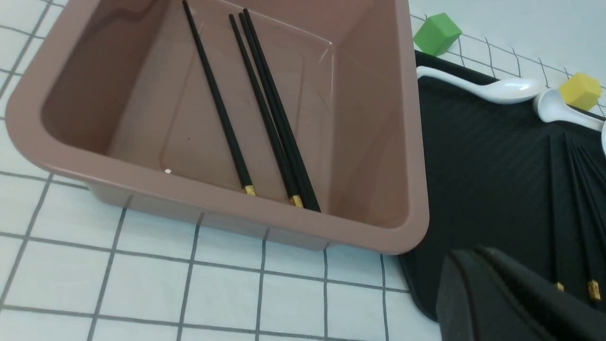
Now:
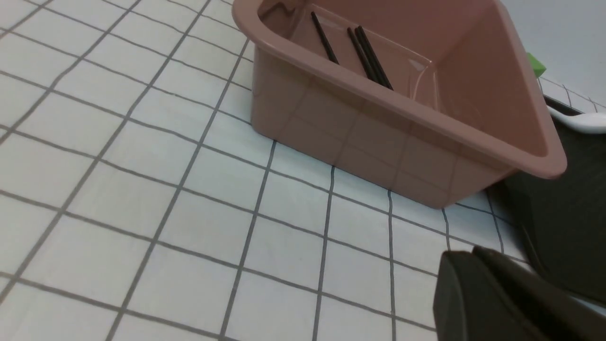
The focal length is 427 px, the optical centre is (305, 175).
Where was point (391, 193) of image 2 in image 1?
[266, 242]
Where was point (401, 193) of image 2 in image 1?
[278, 241]
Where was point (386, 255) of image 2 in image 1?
[252, 326]
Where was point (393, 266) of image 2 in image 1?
[258, 339]
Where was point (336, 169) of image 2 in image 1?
[201, 228]
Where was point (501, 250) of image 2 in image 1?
[381, 283]
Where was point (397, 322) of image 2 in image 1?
out of view
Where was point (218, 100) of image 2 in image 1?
hidden
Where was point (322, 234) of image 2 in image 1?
[177, 321]
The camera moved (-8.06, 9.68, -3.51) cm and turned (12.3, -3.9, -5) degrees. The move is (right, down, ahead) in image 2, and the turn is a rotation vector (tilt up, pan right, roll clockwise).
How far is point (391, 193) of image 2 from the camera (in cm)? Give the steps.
Match in image 1: (266, 242)
Lens distortion: small
Without the rotation = (266, 242) rotated by (-12.3, 3.9, 5) degrees = (284, 337)
Parallax in y = 337 - 193 = 144 px
Pixels from centre = 337 - 175 = 162 px
Depth = (focal length * move down - pixels from centre * move ahead) / parallax = (427 * 9.68 - 162 * (-3.51)) / 144 = (4133.36 - (-568.62)) / 144 = 4701.98 / 144 = 32.7 cm
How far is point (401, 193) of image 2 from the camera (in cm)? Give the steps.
Match in image 1: (278, 241)
Lens distortion: small
Without the rotation = (278, 241) rotated by (-12.3, 3.9, 5) degrees = (296, 338)
Parallax in y = 338 - 193 = 145 px
Pixels from centre = 338 - 175 = 163 px
Depth = (focal length * move down - pixels from centre * move ahead) / parallax = (427 * 9.68 - 163 * (-3.51)) / 145 = (4133.36 - (-572.13)) / 145 = 4705.49 / 145 = 32.5 cm
